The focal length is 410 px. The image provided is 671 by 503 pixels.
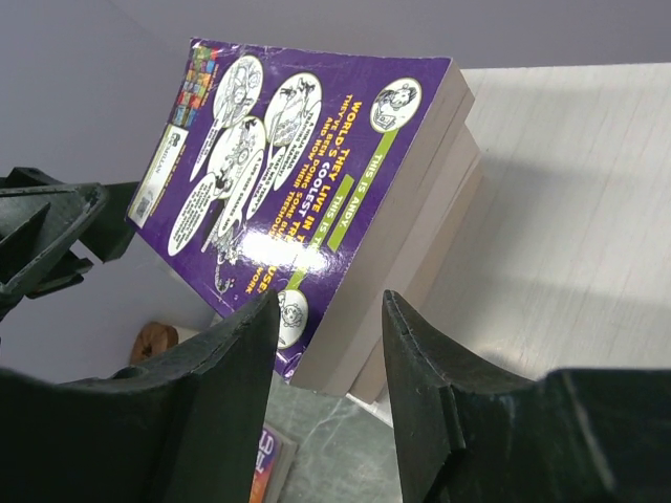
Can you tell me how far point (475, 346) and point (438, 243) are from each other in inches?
1.92

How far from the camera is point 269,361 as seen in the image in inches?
5.18

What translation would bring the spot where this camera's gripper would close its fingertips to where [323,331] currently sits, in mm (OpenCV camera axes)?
(-2, 12, 4)

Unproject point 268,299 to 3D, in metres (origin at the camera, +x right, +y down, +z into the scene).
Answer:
(-0.024, 0.016, 0.132)

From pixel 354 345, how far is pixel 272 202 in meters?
0.07

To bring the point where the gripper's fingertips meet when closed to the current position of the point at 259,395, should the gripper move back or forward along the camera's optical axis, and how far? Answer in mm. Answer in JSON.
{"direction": "back", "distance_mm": 33}

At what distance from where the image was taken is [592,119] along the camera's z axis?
0.622 ft

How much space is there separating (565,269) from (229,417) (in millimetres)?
148

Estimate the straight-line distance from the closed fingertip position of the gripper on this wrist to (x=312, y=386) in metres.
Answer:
0.04

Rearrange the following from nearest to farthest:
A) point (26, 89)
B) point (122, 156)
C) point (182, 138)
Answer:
point (182, 138) → point (26, 89) → point (122, 156)

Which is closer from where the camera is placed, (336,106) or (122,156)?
(336,106)

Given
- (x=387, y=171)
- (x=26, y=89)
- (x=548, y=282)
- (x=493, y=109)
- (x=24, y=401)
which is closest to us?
(x=24, y=401)

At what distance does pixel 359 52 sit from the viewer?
23.28 inches

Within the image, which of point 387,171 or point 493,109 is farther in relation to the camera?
point 493,109

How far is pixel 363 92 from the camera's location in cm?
16.8

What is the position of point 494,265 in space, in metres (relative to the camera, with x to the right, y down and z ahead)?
(0.070, 0.008, 0.191)

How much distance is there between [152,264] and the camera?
0.77 metres

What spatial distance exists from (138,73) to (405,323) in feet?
2.48

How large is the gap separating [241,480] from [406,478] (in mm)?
40

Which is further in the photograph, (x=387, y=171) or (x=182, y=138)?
(x=182, y=138)

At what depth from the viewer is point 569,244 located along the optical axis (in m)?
0.17

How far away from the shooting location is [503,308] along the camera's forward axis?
0.18 meters

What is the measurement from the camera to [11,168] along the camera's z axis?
0.59 meters

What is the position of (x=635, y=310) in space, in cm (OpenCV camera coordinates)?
(11.0, 2.3, 15.3)

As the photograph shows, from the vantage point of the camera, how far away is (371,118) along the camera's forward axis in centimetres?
16.2

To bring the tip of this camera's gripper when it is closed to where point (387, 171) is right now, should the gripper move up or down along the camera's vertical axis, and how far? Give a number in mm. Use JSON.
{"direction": "up", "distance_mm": 47}

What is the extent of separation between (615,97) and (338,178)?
136 mm
